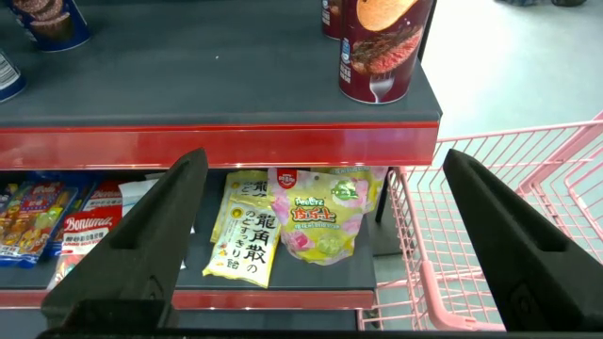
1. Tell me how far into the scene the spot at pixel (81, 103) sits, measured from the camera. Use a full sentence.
The z-distance from the camera to the spot at pixel (81, 103) is 30.1 cm.
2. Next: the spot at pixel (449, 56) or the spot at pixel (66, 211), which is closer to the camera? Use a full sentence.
Looking at the spot at pixel (449, 56) and the spot at pixel (66, 211), what sits nearer the lens is the spot at pixel (66, 211).
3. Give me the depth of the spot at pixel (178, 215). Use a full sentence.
From the lens, the spot at pixel (178, 215) is about 9.8 cm away.
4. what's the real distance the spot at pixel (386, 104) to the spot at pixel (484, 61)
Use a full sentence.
The straight-line distance between the spot at pixel (386, 104) and the spot at pixel (484, 61) is 226.1 cm.
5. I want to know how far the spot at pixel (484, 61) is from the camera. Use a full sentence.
Along the camera's viewing axis, the spot at pixel (484, 61) is 208.1 cm out.
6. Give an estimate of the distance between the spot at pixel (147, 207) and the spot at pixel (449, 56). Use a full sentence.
From the spot at pixel (147, 207) to the spot at pixel (449, 56) it is 244.7 cm.
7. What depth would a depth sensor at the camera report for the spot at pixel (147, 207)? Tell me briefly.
The spot at pixel (147, 207) sits 9.0 cm from the camera.
